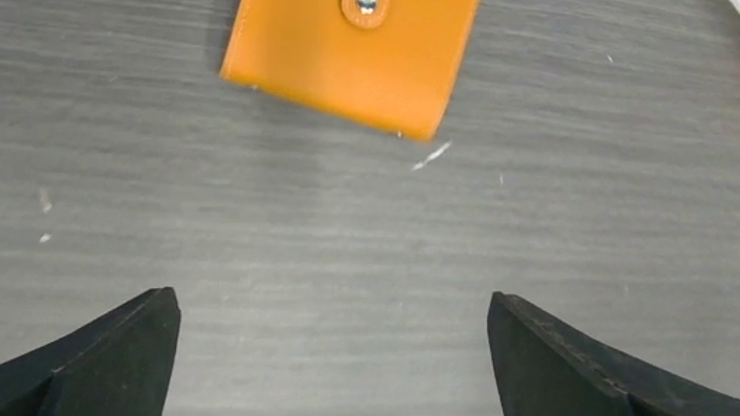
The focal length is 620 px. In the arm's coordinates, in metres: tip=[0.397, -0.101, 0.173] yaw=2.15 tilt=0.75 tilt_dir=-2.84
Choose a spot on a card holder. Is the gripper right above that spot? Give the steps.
Card holder: at (352, 24)
Where the gripper would land: (254, 215)
Offset right in the picture: about 0.043 m
Offset up in the picture: about 0.088 m
Picture right, in the arm's axes = (cos(yaw), sin(yaw)) = (cos(2.15), sin(2.15)) = (-0.547, 0.837)
Picture up, in the arm's axes = (-sin(yaw), cos(yaw)) = (-0.837, -0.547)
Move = offset right * picture right + offset up * picture up = 0.043 * (-0.547, 0.837) + 0.088 * (-0.837, -0.547) = (-0.097, -0.012) m
Goal = tip + move = (0.397, -0.101) + (-0.097, -0.012) = (0.300, -0.113) m
Distance to move = sqrt((-0.097)^2 + (-0.012)^2) = 0.098 m
Lined up (within 0.02 m)? 0.098 >= 0.02, so no
